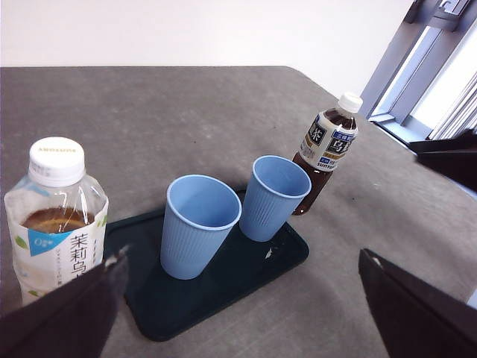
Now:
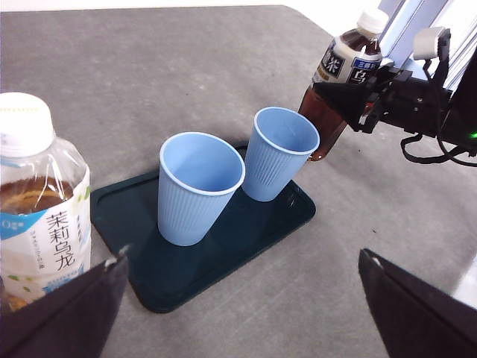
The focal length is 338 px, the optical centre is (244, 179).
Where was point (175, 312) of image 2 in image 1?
[170, 342]
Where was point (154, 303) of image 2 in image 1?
[152, 331]
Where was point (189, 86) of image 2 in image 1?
[197, 135]
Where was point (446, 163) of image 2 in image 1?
[438, 214]
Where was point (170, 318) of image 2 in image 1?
[165, 346]
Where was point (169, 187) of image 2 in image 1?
[173, 222]
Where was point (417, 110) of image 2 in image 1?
moved
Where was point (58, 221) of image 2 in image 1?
[79, 242]
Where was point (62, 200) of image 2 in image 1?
[85, 224]
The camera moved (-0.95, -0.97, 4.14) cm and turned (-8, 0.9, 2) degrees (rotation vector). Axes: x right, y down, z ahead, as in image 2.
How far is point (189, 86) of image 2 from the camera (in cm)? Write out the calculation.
In image 1: (197, 135)
Lens distortion: small
Without the rotation = (197, 135) rotated by (8, -0.9, -2) degrees = (188, 87)
Disparity in x = 188 - 189 = -1 px, too small to triangulate
Estimated depth: about 61.0 cm
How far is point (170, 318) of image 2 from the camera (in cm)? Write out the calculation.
In image 1: (165, 346)
Lens distortion: small
Without the rotation = (165, 346) rotated by (8, -0.9, -2) degrees = (169, 294)
Disparity in y = 294 - 318 = -24 px
Pixels from centre = 294 - 179 = 115 px
Depth = (focal length * move down - pixels from centre * move ahead) / disparity = (338 * (-0.97) - 115 * 4.14) / (-24) = (-327.86 - 476.1) / (-24) = -803.96 / (-24) = 33.5 cm
